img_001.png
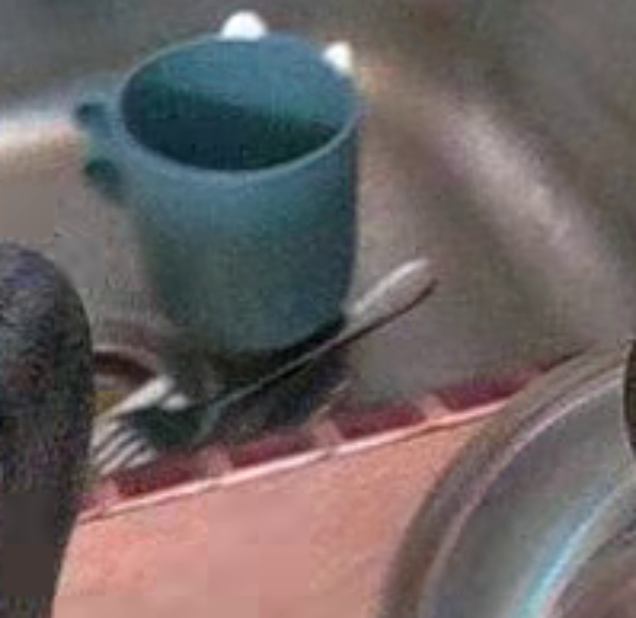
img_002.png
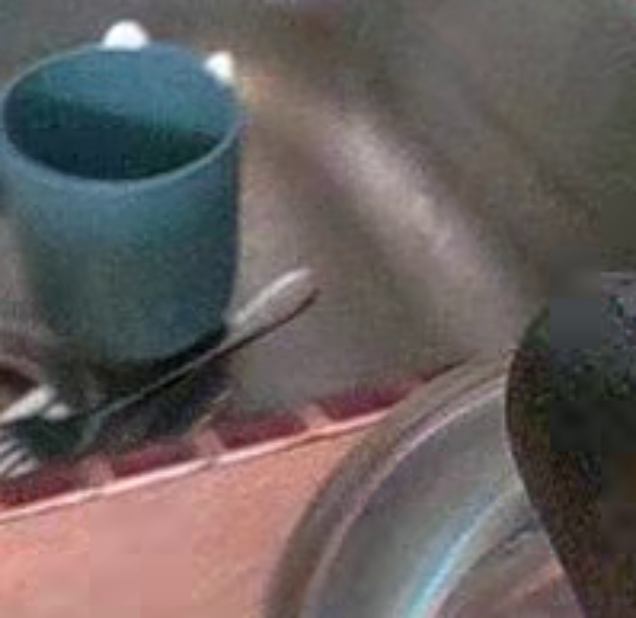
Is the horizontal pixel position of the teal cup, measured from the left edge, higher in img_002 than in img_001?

no

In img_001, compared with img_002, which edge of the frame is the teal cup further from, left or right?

left

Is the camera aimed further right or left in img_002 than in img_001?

right

